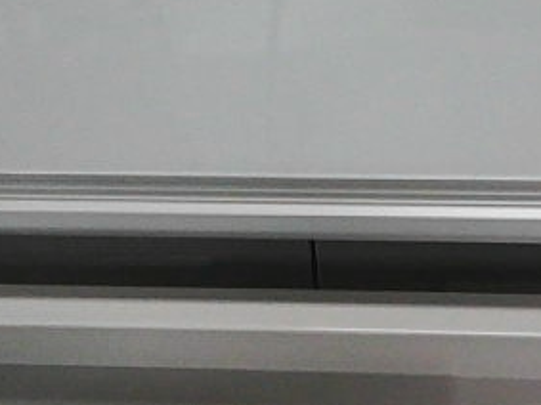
| depth reading for the spot at (396, 323) (meters) | 0.297 |
| the spot at (165, 18) distance to camera (meters) | 0.246 |
| camera depth of the spot at (171, 191) (meters) | 0.280 |
| depth at the spot at (457, 42) (meters) | 0.235 |
| the spot at (140, 344) depth value (meters) | 0.313 |
| viewer distance to the spot at (413, 235) (meters) | 0.270 |
